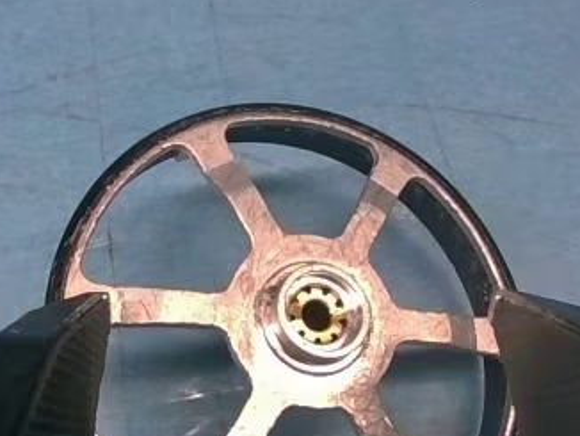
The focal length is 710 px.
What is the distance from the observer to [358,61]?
20.4cm

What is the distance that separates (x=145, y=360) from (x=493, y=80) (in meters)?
0.123

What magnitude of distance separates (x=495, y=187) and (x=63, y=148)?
0.371ft

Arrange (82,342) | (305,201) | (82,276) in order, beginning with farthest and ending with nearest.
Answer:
(305,201), (82,276), (82,342)

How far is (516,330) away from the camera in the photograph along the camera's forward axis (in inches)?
4.03

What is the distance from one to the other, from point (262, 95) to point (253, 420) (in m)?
0.102

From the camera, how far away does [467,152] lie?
190mm

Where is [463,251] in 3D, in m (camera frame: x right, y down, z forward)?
(0.034, 0.007, 0.141)

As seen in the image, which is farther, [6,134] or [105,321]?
[6,134]

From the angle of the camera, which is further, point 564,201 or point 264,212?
point 564,201

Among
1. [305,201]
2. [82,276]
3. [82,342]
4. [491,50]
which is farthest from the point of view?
[491,50]

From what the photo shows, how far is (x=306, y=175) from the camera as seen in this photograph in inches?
7.07

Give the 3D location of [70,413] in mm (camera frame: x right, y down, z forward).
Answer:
(-26, 23, 80)

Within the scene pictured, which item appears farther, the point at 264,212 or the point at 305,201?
the point at 305,201

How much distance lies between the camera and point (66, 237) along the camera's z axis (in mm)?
128

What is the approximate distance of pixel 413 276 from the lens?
0.554ft

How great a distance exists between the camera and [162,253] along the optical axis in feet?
0.553

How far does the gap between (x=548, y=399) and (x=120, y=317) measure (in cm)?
6.9

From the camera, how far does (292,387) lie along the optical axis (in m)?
0.122

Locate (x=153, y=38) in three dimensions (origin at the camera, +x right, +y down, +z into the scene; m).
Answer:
(-0.040, -0.052, 0.203)

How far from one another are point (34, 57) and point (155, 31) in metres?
0.036

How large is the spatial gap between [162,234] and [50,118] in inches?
1.92

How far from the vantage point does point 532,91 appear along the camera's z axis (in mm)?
202
